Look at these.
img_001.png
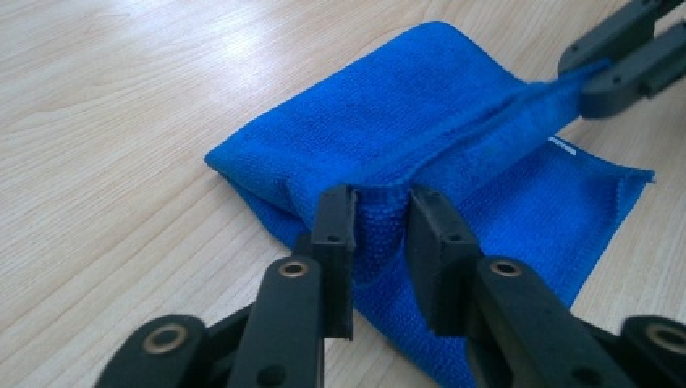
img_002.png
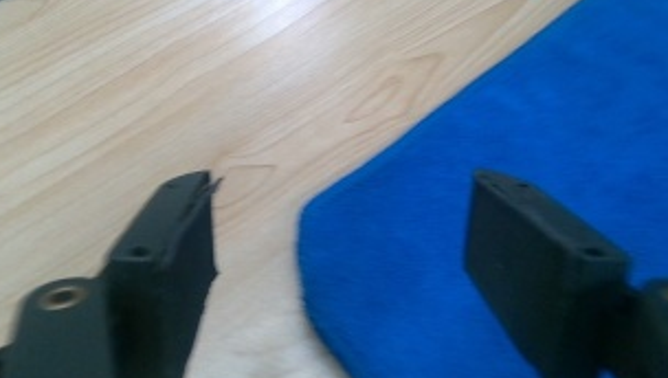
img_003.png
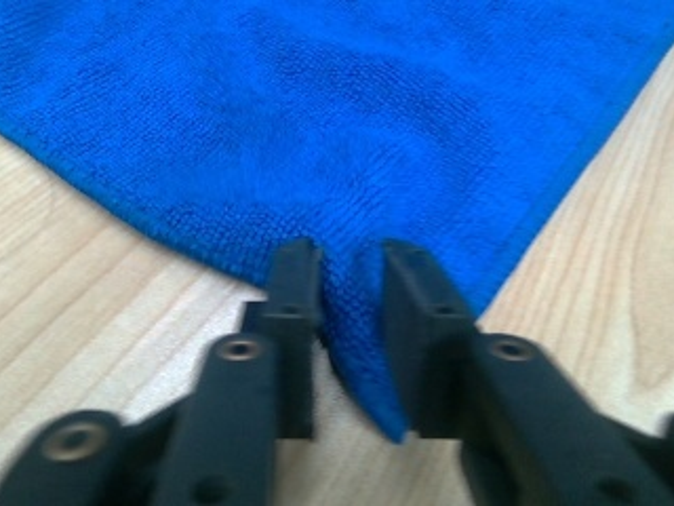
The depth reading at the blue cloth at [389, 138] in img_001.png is 17 cm.
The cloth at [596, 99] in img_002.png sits 22 cm from the camera.
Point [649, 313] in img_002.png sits 7 cm from the camera.
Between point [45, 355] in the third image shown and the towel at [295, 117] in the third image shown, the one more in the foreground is point [45, 355] in the third image shown.
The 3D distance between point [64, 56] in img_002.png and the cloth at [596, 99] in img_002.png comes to 25 cm.
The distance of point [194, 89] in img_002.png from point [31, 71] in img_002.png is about 8 cm.
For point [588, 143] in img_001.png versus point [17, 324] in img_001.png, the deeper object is point [588, 143] in img_001.png.
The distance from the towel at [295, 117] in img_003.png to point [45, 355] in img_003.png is 9 cm.
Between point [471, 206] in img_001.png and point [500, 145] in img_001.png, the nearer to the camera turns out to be point [500, 145] in img_001.png.
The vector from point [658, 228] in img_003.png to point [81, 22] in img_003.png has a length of 19 cm.
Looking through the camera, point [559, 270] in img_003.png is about 13 cm away.
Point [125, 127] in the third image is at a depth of 12 cm.
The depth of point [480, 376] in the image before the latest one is 16 cm.
